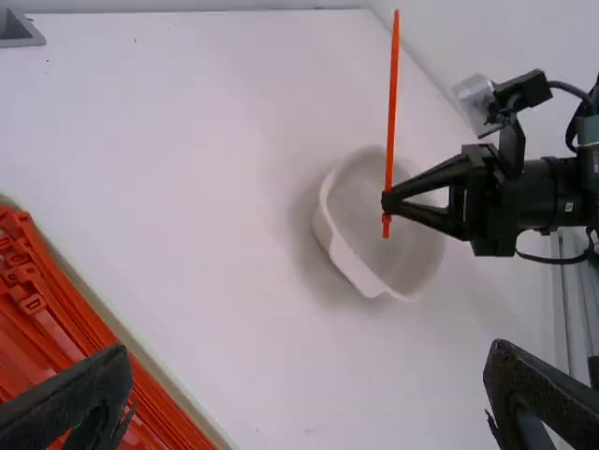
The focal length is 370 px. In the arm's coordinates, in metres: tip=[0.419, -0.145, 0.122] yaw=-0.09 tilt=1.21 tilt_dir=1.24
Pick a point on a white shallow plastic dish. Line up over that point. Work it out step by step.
White shallow plastic dish: pixel (394, 266)
Where the gripper would land: (160, 441)
Offset right in the image ≈ 0.208 m
Offset up in the image ≈ 0.184 m
Image right, in the arm's axes = (cos(yaw), sin(yaw)) = (cos(-0.09), sin(-0.09)) = (0.996, -0.090)
Image up, in the arm's axes = (-sin(yaw), cos(yaw)) = (0.090, 0.996)
Move = offset right × image right + offset up × image up = 0.208 × (0.996, -0.090) + 0.184 × (0.090, 0.996) = (0.224, 0.165) m
Target = tip + move = (0.419, -0.145) + (0.224, 0.165) = (0.643, 0.020) m
Distance to move = √(0.224² + 0.165²) = 0.278 m
Lined up already (within 0.02 m)? 0.278 ≥ 0.02, so no
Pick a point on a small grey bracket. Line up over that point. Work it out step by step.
Small grey bracket: pixel (20, 33)
Where the gripper would land: (160, 441)
Offset right in the image ≈ -0.169 m
Offset up in the image ≈ 0.253 m
Image right, in the arm's axes = (cos(yaw), sin(yaw)) = (cos(-0.09), sin(-0.09)) = (0.996, -0.090)
Image up, in the arm's axes = (-sin(yaw), cos(yaw)) = (0.090, 0.996)
Move = offset right × image right + offset up × image up = -0.169 × (0.996, -0.090) + 0.253 × (0.090, 0.996) = (-0.146, 0.267) m
Target = tip + move = (0.419, -0.145) + (-0.146, 0.267) = (0.273, 0.122) m
Distance to move = √((-0.146)² + 0.267²) = 0.304 m
Lined up already (within 0.02 m)? 0.304 ≥ 0.02, so no
